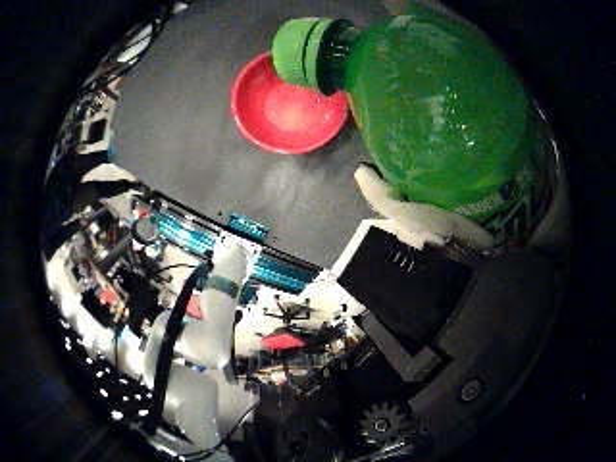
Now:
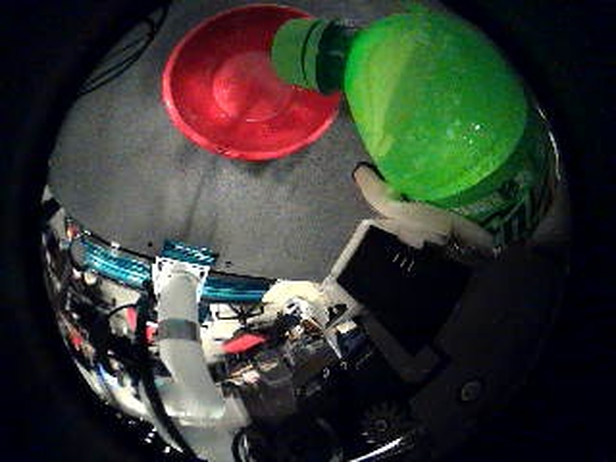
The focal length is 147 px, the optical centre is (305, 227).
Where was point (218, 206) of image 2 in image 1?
[272, 193]
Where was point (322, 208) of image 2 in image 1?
[352, 200]
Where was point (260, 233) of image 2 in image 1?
[301, 217]
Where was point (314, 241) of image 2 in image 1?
[347, 230]
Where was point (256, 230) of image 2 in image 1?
[298, 213]
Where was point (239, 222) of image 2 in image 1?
[286, 206]
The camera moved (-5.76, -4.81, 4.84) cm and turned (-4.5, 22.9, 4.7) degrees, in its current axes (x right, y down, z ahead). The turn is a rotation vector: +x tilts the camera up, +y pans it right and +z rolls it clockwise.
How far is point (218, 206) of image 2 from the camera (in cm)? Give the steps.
Match in image 1: (272, 193)
Lens distortion: too large to triangulate
Depth ~ 17.3 cm
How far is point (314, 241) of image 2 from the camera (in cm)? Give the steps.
Match in image 1: (347, 230)
Lens distortion: small
With the camera's turn undone = (347, 230) rotated by (4.5, -22.9, -4.7) degrees = (287, 217)
Disparity in x = 287 - 314 = -27 px
Pixels from centre = 287 - 305 = -18 px
Depth = (focal length * move right - pixels from centre * move ahead) / disparity = (147 * (-5.76) - (-18) * 4.84) / (-27) = (-846.72 - (-87.12)) / (-27) = -759.6 / (-27) = 28.1 cm
